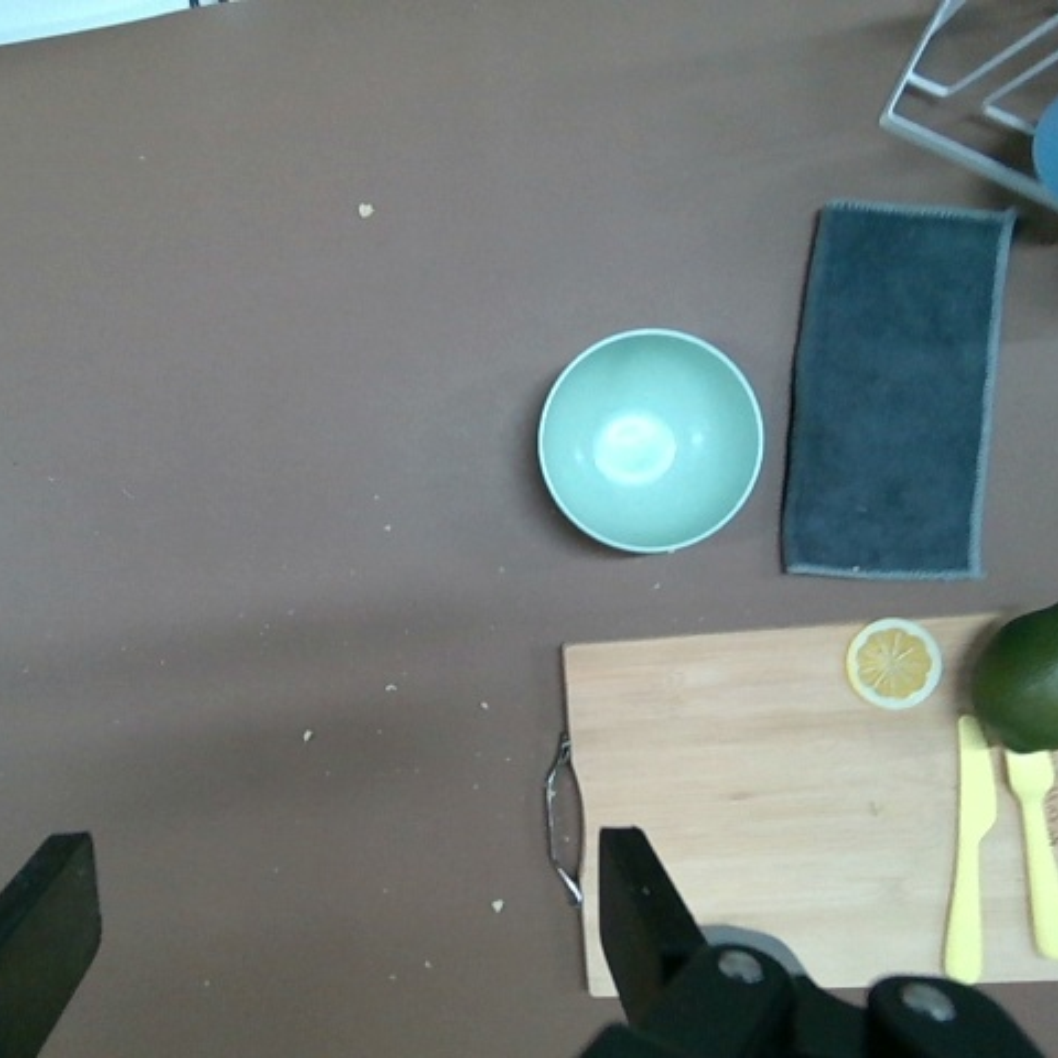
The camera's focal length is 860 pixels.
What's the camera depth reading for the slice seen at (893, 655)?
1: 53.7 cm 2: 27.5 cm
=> 1
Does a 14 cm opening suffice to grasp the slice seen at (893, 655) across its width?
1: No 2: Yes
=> 2
